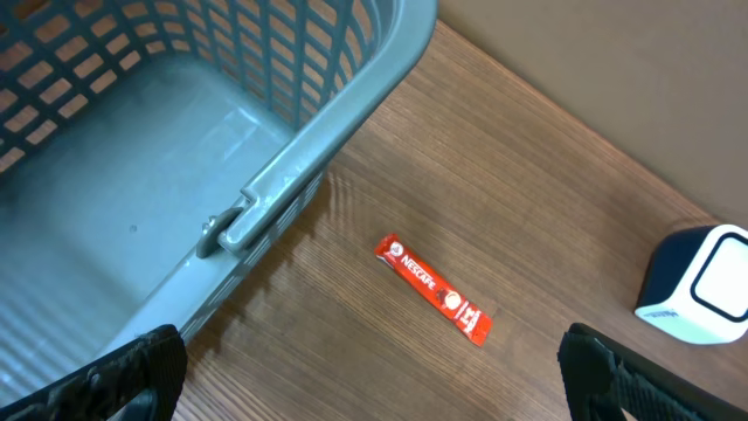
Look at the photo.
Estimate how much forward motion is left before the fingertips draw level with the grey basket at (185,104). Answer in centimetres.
I'd say 35.4 centimetres.
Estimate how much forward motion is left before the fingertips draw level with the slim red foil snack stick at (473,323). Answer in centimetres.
I'd say 25.3 centimetres.
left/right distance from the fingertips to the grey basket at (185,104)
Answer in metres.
Probably 0.209 metres left.
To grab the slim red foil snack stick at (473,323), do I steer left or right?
The slim red foil snack stick at (473,323)? right.
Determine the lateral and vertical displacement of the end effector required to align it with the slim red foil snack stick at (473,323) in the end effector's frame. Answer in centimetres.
It's 11.1 centimetres right and 22.5 centimetres down in the gripper's frame.
